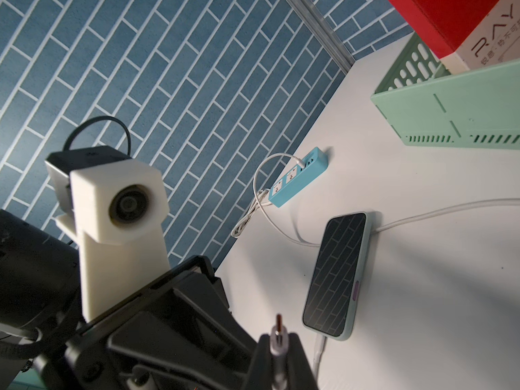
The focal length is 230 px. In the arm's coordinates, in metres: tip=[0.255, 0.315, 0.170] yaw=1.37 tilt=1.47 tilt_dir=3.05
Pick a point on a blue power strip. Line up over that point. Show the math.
Blue power strip: at (298, 177)
Going straight down, the gripper lands: below the image
Offset right in the image ≈ -0.062 m
Offset up in the image ≈ 0.389 m
Image right, in the arm's axes = (cos(yaw), sin(yaw)) = (cos(1.37), sin(1.37)) = (0.199, 0.980)
Image up, in the arm's axes = (-sin(yaw), cos(yaw)) = (-0.980, 0.199)
Move = offset right * image right + offset up * image up = -0.062 * (0.199, 0.980) + 0.389 * (-0.980, 0.199) = (-0.394, 0.017) m
Goal = tip + move = (0.255, 0.315) + (-0.394, 0.017) = (-0.139, 0.332) m
Length of the move = sqrt((-0.394)^2 + 0.017^2) = 0.394 m
Lined up before moving (within 0.02 m)? 0.394 >= 0.02, so no
